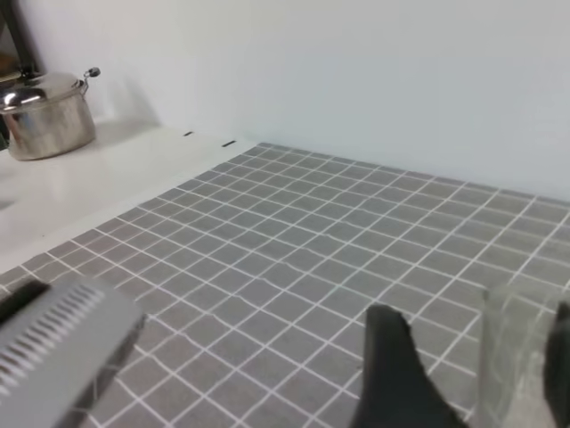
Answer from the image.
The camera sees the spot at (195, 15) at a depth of 40 inches.
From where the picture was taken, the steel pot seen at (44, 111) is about 47 inches away.
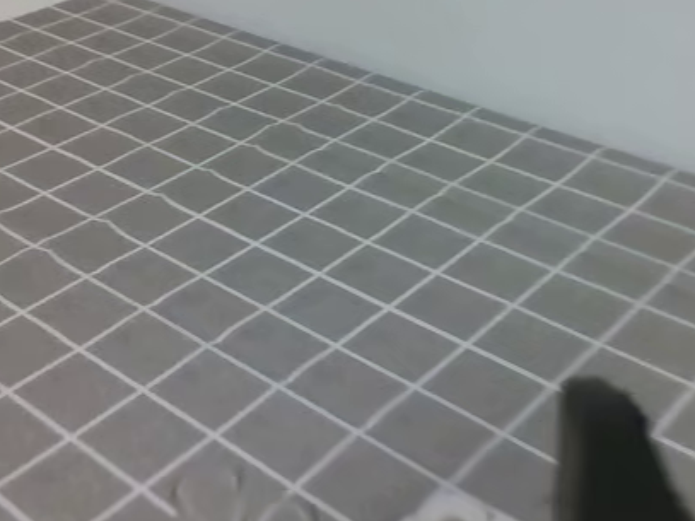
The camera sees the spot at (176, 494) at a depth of 17 inches.
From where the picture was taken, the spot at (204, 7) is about 34 inches away.
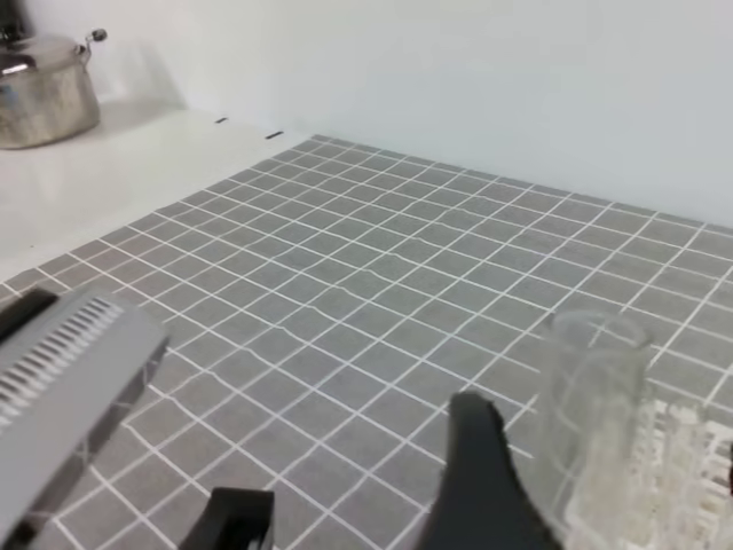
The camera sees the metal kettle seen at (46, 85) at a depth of 46 inches.
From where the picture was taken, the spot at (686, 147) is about 27 inches away.
